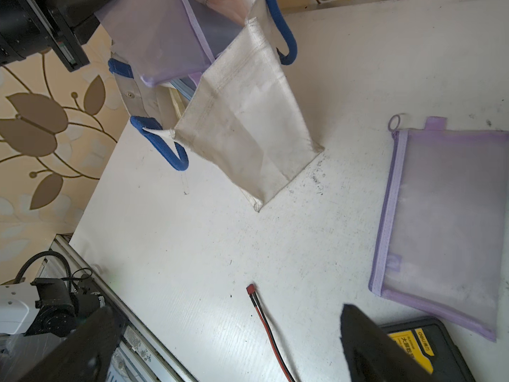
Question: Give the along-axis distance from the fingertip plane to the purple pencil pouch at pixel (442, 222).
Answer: Roughly 19.0 cm.

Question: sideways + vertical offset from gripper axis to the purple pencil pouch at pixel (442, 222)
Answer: 27.6 cm right, 8.6 cm down.

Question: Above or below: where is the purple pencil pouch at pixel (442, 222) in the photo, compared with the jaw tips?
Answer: Above.

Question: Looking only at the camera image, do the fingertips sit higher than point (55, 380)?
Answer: Yes.

